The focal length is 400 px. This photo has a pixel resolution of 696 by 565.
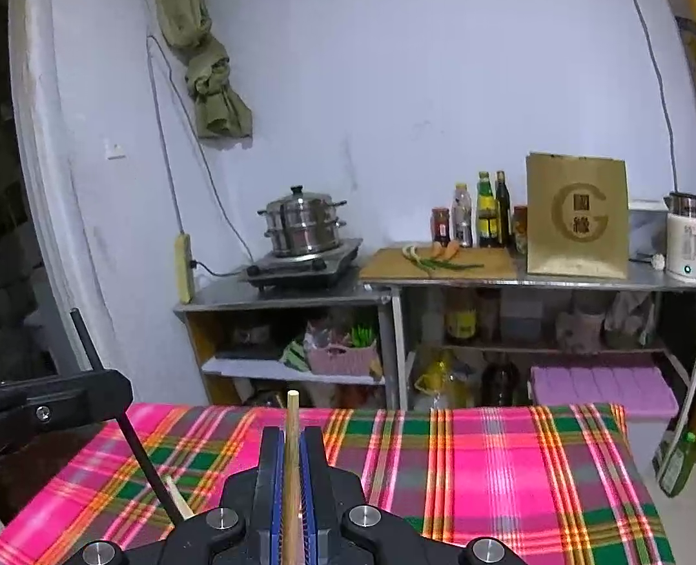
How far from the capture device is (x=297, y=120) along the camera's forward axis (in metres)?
1.47

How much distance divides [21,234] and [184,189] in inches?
77.31

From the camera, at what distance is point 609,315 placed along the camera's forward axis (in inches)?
46.65

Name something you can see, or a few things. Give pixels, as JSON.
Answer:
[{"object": "wooden chopstick", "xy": [290, 422]}]

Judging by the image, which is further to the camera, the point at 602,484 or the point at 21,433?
the point at 602,484

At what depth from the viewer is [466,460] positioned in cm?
41.7

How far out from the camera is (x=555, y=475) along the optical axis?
365mm

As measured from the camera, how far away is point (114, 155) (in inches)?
40.87

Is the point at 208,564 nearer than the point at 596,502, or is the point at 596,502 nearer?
the point at 208,564

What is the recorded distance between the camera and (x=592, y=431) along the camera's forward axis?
419 millimetres

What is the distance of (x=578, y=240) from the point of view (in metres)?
0.91

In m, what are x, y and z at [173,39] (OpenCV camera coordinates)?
(-0.609, -0.967, 1.210)

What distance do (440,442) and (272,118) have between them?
139.7 centimetres

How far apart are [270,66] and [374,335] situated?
1.12 metres

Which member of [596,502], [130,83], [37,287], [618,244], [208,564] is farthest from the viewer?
[37,287]

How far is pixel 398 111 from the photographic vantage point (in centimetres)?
136.1

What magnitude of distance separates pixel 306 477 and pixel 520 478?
15.26 inches

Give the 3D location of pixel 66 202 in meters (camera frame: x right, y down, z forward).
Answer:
(-0.789, -0.264, 0.922)
